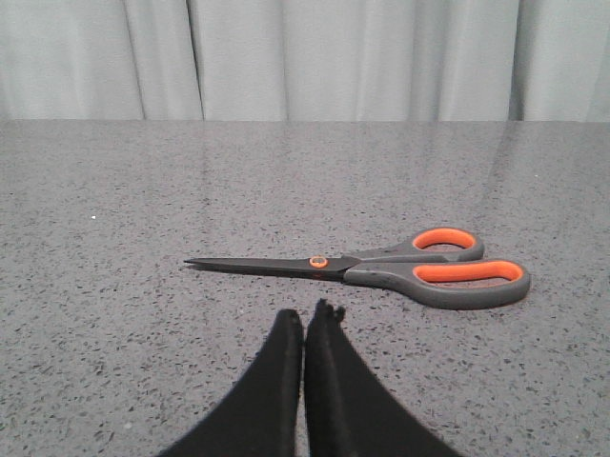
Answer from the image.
How far is the scissors near (380, 270) located from the spot at pixel (222, 245)? [millimetres] Answer in JSON.
=> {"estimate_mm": 110}
If you measured straight from the spot at pixel (331, 55) to the spot at pixel (41, 62) with a ruler, what would you get? [millimetres] Answer in JSON.
=> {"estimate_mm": 340}
How far from the camera would you say the spot at pixel (534, 58) is? [millimetres] Answer in JSON.
=> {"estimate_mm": 604}
Camera-to-scissors near (380, 270) range? [millimetres] Answer in JSON.
=> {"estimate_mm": 274}
Seen from the camera, which is farther off, the spot at pixel (293, 407) or the spot at pixel (554, 337)? Answer in JSON.
=> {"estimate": "spot at pixel (554, 337)"}
